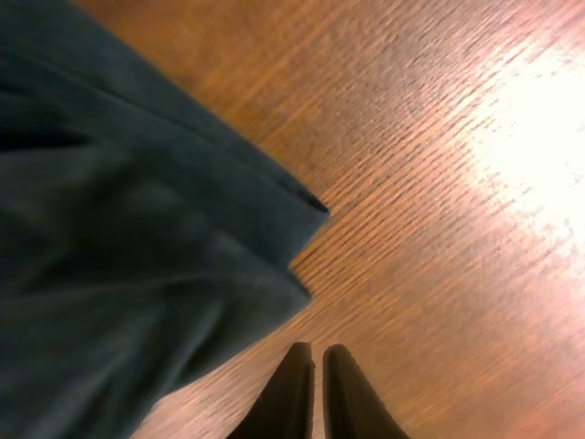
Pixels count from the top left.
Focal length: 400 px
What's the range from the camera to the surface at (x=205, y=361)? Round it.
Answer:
14 cm
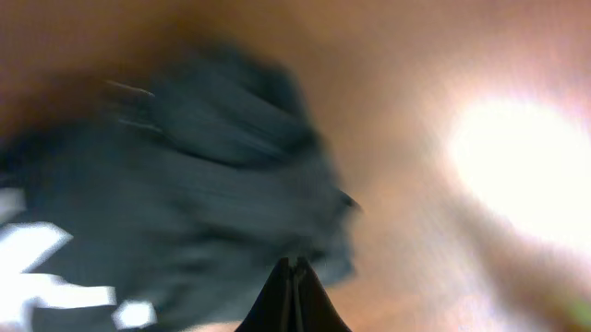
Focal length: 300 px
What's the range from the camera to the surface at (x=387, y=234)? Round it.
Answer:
24 cm
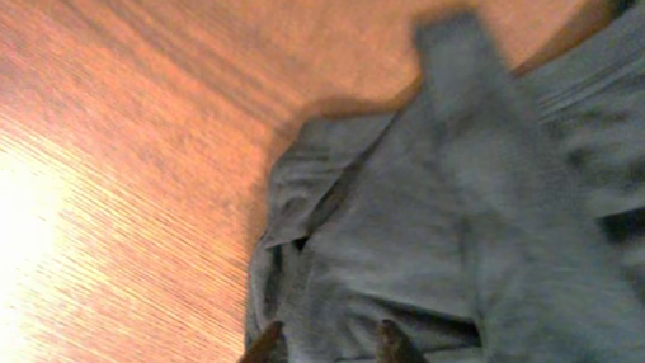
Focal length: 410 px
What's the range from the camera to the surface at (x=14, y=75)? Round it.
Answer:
20 cm
